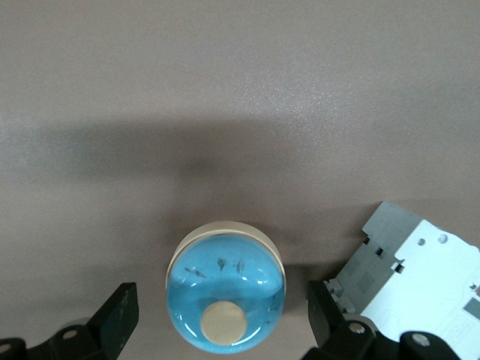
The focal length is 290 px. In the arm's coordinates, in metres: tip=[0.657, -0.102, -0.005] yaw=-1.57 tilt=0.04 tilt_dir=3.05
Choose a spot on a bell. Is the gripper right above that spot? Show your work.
Bell: pixel (226, 289)
Spot straight below the gripper: (222, 286)
Error right in the image ≈ 0.004 m
Error up in the image ≈ 0.019 m
Image right, in the arm's axes = (cos(yaw), sin(yaw)) = (cos(-1.57), sin(-1.57)) = (0.001, -1.000)
Image up, in the arm's axes = (-sin(yaw), cos(yaw)) = (1.000, 0.001)
Move = error right · image right + error up · image up = 0.004 · (0.001, -1.000) + 0.019 · (1.000, 0.001) = (0.019, -0.004) m
New position = tip + move = (0.657, -0.102) + (0.019, -0.004) = (0.676, -0.106) m
Distance to move = √(0.019² + (-0.004)²) = 0.019 m
Lined up (within 0.02 m)? 0.019 < 0.02, so yes
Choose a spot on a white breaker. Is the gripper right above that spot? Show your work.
White breaker: pixel (420, 278)
Spot straight below the gripper: (222, 286)
Error right in the image ≈ 0.088 m
Error up in the image ≈ 0.022 m
Image right, in the arm's axes = (cos(yaw), sin(yaw)) = (cos(-1.57), sin(-1.57)) = (0.001, -1.000)
Image up, in the arm's axes = (-sin(yaw), cos(yaw)) = (1.000, 0.001)
Move = error right · image right + error up · image up = 0.088 · (0.001, -1.000) + 0.022 · (1.000, 0.001) = (0.022, -0.088) m
New position = tip + move = (0.657, -0.102) + (0.022, -0.088) = (0.679, -0.190) m
Distance to move = √(0.022² + (-0.088)²) = 0.091 m
Lined up (within 0.02 m)? 0.091 ≥ 0.02, so no
